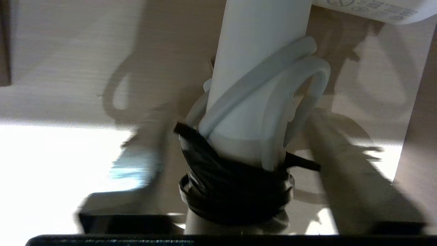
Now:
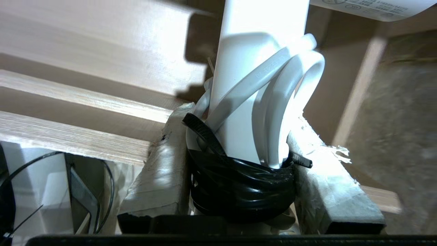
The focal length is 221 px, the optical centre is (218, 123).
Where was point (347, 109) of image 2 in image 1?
out of view
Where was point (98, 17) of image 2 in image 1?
out of view
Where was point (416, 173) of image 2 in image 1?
out of view
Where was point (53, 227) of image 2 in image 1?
out of view
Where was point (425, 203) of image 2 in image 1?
out of view
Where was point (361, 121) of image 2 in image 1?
out of view
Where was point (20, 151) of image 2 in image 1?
out of view
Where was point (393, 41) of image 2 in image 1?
out of view
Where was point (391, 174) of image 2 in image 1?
out of view
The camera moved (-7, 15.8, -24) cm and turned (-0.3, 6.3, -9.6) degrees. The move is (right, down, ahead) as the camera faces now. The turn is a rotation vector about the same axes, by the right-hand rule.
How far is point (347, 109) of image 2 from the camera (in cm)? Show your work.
Match in image 1: out of view, so can't triangulate
Depth by eye ~ 30.1 cm
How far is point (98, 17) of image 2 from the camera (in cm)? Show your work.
Match in image 1: out of view, so can't triangulate
Depth by eye ~ 32.8 cm
